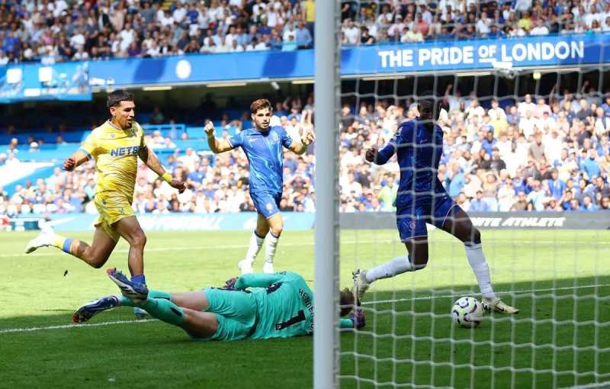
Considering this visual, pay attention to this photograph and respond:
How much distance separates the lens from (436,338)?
773 centimetres

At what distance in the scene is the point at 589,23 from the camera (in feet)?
26.0

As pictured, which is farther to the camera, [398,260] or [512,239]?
[512,239]

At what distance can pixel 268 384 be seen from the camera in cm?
605

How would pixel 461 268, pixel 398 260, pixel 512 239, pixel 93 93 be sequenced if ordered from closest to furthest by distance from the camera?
pixel 398 260, pixel 461 268, pixel 512 239, pixel 93 93

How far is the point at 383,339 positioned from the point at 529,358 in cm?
125

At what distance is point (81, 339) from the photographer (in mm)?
7996

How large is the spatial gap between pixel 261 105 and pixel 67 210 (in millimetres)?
20659

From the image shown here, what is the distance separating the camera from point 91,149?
9.78 meters

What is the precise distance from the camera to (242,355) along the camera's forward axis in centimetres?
704

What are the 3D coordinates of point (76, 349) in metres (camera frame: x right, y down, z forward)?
(-1.67, 1.14, 7.45)

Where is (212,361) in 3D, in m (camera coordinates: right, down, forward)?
(-0.62, 1.12, 6.79)

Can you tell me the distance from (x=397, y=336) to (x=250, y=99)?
91.3 ft

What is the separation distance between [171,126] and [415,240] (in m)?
26.2

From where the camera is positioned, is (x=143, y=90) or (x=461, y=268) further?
(x=143, y=90)

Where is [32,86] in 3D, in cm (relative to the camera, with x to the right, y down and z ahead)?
(-918, -364, 3425)

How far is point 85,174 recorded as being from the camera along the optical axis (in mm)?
32375

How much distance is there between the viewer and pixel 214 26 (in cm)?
3288

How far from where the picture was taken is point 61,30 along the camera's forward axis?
35406 millimetres

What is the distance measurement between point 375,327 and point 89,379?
2.73 metres

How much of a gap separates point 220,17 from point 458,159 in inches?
838

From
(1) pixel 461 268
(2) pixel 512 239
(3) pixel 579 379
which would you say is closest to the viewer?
(3) pixel 579 379

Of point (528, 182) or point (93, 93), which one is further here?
point (93, 93)
